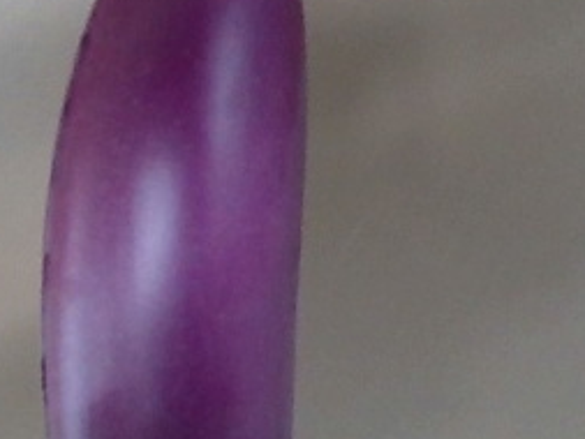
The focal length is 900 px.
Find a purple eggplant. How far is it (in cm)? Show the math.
Location: (176, 167)
Endpoints: (45, 289), (294, 301)
Span in the image = √((294 - 45)² + (301 - 289)²) = 249 px
True span ≈ 3.5 cm
Depth = focal length · true span / span in the image = 900 · 3.5 / 249 = 12.7 cm
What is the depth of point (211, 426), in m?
0.122
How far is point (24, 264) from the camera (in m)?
0.238
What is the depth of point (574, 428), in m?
0.268
